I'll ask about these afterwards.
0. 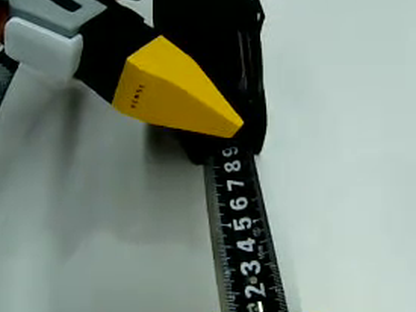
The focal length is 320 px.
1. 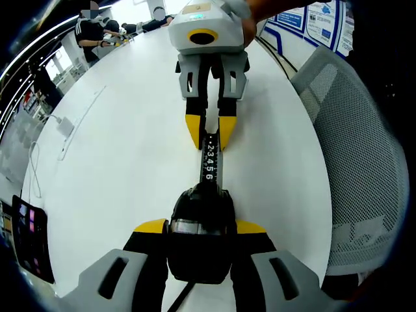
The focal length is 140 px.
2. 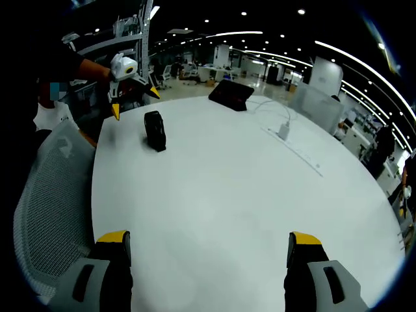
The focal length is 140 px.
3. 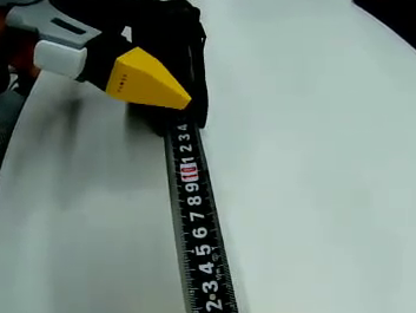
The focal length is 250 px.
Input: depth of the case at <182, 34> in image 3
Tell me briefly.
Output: Roughly 162 mm.
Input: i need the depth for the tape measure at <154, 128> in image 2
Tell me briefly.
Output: Roughly 322 mm from the viewpoint.
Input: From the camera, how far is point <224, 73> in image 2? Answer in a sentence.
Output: It's roughly 3807 mm from the lens.
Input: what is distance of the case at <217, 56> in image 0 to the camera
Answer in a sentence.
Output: I'd estimate 142 mm.
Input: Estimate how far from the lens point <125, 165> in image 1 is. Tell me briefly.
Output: Approximately 200 mm.
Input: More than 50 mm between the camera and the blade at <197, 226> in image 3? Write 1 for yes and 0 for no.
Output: 1
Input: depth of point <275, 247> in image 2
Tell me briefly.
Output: Estimated at 184 mm.
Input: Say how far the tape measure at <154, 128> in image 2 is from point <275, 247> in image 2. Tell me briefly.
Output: Approximately 368 mm.
